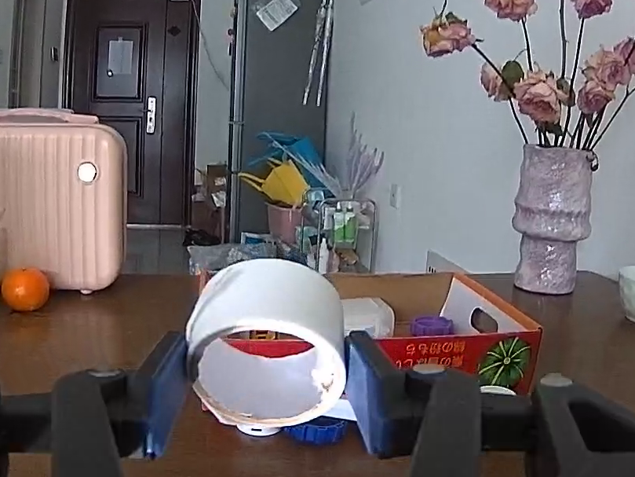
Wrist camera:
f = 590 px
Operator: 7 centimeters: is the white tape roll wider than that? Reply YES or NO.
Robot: NO.
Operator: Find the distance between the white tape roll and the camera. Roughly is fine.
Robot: 13 centimeters.
